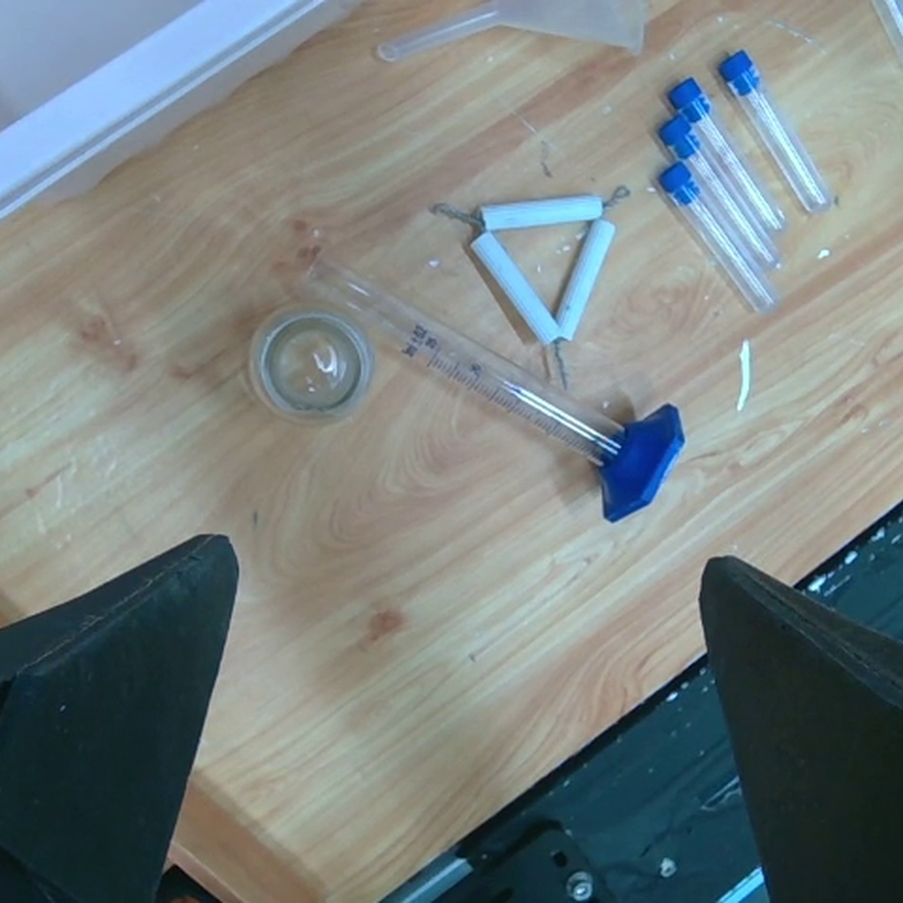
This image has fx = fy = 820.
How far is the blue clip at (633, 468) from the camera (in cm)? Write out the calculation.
Real span ≈ 5.7 cm
Edges: (606, 518), (669, 405)
Span in the image = √((669 - 606)² + (518 - 405)²) = 129 px
Depth = focal length × real span / span in the image = 820 × 5.7 / 129 = 36.2 cm
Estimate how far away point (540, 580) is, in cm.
38.7
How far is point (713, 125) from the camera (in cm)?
36.8
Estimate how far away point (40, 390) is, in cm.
32.2
